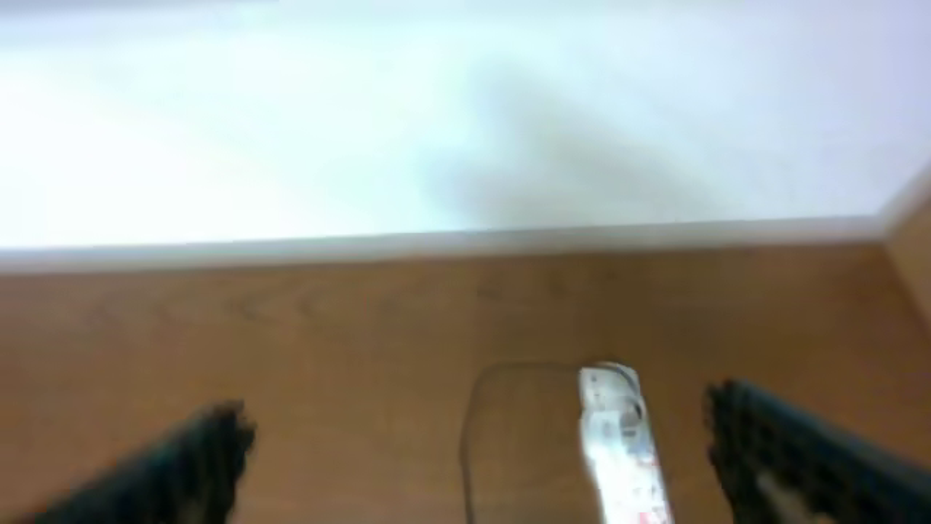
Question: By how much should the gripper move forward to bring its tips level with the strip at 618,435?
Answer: Close to 29.4 cm.

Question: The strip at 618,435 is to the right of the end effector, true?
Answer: Yep

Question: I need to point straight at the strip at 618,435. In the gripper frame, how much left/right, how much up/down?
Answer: It's 16.0 cm right and 29.4 cm down in the gripper's frame.

